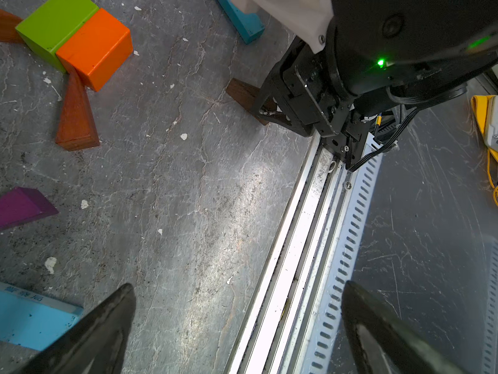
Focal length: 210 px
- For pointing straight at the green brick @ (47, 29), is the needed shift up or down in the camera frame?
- up
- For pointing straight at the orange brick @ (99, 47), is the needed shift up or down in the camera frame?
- up
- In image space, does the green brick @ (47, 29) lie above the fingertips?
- yes
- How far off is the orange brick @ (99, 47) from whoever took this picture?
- around 18.6 cm
